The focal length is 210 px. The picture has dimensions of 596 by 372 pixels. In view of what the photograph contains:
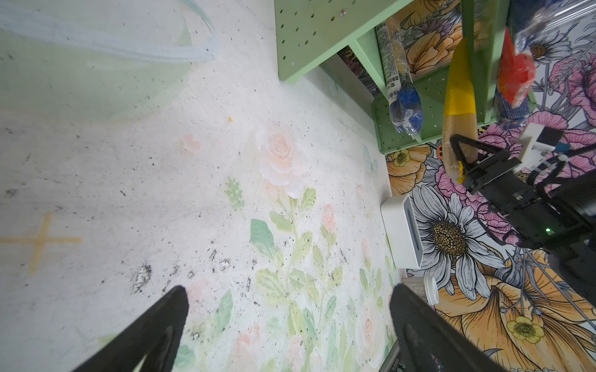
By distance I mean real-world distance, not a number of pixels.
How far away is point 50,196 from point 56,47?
9.8 centimetres

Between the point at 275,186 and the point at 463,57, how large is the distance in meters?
0.484

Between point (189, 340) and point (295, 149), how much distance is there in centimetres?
25.0

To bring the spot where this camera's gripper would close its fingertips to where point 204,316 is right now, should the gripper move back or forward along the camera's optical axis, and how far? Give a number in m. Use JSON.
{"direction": "forward", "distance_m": 0.088}

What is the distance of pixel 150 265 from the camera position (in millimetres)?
160

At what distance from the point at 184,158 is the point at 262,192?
98 millimetres

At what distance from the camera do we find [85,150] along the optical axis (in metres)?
0.145

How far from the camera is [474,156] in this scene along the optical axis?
39.7cm

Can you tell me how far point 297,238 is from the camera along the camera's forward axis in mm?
296

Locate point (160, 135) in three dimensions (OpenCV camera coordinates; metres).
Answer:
(-0.114, -0.036, 0.185)

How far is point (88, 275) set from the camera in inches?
5.29

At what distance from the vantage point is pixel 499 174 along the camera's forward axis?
0.350 m

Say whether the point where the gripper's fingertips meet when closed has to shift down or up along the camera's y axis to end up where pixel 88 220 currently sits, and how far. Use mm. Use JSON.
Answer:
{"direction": "up", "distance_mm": 25}

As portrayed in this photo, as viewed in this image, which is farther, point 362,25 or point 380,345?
point 380,345

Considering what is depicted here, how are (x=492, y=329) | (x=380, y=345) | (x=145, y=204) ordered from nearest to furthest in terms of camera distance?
(x=145, y=204) → (x=380, y=345) → (x=492, y=329)

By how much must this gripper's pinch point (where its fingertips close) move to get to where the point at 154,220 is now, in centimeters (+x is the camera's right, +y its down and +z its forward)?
(-10.8, -2.0, 7.4)

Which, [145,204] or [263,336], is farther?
[263,336]

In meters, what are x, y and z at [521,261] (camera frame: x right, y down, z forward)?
(0.627, 0.208, 0.565)

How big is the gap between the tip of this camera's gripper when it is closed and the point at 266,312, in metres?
0.166

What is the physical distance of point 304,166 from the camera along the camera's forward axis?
34.4 cm

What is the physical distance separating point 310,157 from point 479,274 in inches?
25.64

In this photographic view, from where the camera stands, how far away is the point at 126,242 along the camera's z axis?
15.2 centimetres

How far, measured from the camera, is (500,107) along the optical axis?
0.403 meters

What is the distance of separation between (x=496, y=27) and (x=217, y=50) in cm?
35.5

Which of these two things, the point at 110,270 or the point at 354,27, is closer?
the point at 110,270

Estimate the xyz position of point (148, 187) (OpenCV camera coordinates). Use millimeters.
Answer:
(-115, 6, 169)

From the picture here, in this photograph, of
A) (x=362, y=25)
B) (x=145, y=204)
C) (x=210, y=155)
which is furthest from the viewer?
(x=362, y=25)
